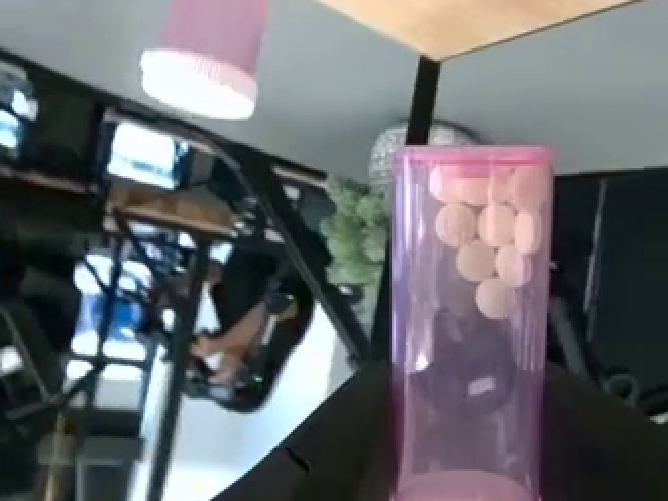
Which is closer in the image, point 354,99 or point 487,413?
point 487,413

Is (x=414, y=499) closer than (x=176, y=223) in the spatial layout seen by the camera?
Yes

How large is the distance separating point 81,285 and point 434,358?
1.543 ft

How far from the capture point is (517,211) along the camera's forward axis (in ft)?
0.277

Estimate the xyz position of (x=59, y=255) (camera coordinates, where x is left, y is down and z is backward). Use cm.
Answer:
(20.1, 0.5, -51.4)

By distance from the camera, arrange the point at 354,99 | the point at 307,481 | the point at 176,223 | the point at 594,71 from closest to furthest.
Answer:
the point at 307,481 < the point at 594,71 < the point at 354,99 < the point at 176,223

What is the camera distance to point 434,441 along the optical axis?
0.089 metres

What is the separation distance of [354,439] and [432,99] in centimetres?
21.1

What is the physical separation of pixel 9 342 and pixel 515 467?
1.031 ft

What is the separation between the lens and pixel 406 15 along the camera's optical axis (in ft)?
0.757

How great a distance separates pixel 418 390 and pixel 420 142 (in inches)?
7.30

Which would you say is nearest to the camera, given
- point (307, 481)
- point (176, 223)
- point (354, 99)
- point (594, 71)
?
point (307, 481)

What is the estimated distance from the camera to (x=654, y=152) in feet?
1.417

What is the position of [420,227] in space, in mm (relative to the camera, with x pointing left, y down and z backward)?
(-12, -3, -87)

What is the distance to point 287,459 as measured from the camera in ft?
0.235

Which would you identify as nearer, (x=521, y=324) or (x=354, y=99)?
(x=521, y=324)

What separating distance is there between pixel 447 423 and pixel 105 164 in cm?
51.0

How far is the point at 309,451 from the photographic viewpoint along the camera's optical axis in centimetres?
7.4

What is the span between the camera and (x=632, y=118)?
381 mm

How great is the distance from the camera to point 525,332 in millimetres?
86

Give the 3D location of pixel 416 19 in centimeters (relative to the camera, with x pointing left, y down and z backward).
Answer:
(-3.0, -8.1, -23.3)

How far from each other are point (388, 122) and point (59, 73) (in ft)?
0.794

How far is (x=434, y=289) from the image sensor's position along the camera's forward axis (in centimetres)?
8.7
